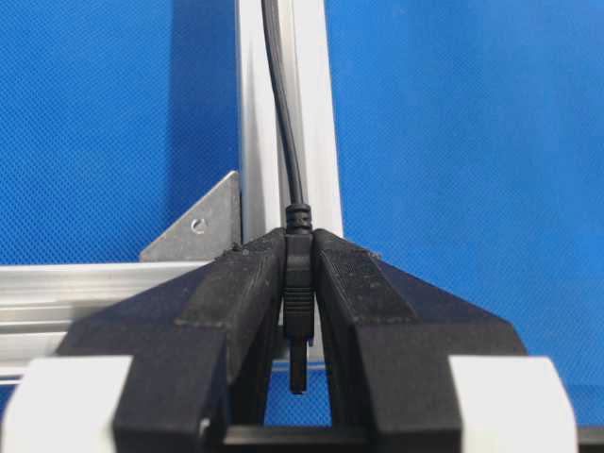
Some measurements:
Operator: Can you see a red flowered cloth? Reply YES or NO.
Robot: NO
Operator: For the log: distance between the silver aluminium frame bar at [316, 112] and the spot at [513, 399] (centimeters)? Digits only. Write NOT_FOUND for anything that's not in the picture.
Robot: 13
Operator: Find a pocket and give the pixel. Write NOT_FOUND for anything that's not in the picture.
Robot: NOT_FOUND
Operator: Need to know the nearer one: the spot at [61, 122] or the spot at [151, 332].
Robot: spot at [151, 332]
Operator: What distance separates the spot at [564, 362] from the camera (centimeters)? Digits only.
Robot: 20
